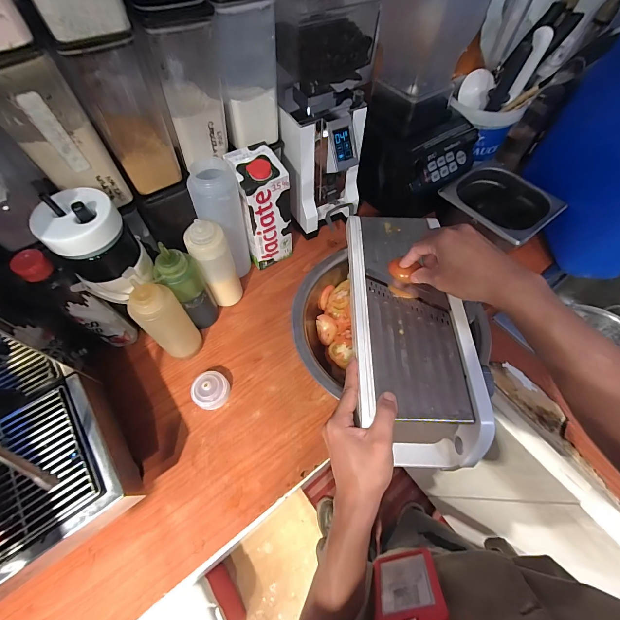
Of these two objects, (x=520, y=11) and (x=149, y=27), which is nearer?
(x=149, y=27)

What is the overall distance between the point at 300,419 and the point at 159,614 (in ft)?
2.572

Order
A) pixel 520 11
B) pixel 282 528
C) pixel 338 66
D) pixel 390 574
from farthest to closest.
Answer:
1. pixel 282 528
2. pixel 520 11
3. pixel 338 66
4. pixel 390 574

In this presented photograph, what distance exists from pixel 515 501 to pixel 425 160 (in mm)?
701

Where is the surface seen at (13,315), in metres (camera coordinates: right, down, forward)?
(-0.370, 0.007, 0.387)

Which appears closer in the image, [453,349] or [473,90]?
[453,349]

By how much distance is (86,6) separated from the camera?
272 millimetres

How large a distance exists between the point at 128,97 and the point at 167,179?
6.19 inches

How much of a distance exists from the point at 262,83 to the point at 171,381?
465mm

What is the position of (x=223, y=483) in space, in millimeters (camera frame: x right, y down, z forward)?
(-120, 238, 427)

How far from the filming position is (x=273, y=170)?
46.6cm

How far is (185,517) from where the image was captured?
409 millimetres

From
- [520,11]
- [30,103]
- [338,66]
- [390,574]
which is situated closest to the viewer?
[30,103]

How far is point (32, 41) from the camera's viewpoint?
0.919ft

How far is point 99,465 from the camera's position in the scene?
0.340 m

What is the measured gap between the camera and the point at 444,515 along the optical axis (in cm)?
108.7

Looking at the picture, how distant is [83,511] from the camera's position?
319 mm

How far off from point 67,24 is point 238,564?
1.416 metres

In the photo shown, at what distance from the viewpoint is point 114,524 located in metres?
0.404

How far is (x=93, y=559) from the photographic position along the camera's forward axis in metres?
0.388

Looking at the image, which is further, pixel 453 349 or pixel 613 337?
pixel 613 337

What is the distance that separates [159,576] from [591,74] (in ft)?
3.457

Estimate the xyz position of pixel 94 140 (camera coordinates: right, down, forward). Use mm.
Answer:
(-252, -198, 363)
